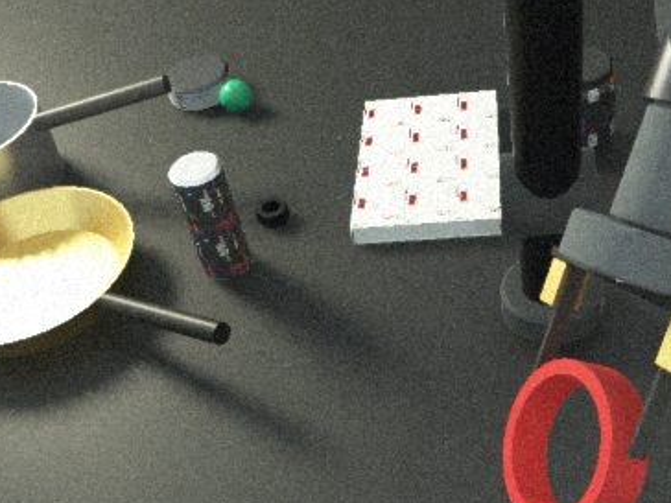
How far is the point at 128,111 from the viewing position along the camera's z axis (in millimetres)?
1321

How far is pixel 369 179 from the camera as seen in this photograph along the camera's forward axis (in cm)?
109.0

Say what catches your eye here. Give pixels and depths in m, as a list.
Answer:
- book (428, 170): 1.084 m
- nut (271, 212): 1.087 m
- pan (37, 277): 1.097 m

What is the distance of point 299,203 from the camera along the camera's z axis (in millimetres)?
1118

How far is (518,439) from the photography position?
1.827 ft

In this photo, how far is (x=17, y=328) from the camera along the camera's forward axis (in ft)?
3.415

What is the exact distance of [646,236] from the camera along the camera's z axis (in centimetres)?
46.9

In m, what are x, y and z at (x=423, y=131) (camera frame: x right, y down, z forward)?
(0.100, -0.136, 1.137)

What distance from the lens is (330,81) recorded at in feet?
4.227

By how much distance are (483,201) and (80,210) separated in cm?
45.6

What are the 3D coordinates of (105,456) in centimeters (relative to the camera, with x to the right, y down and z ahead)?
(-20.7, 18.5, 90.0)

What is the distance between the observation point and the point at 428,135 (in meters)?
1.130

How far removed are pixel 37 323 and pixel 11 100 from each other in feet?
1.145

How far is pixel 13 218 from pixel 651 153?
2.757 ft
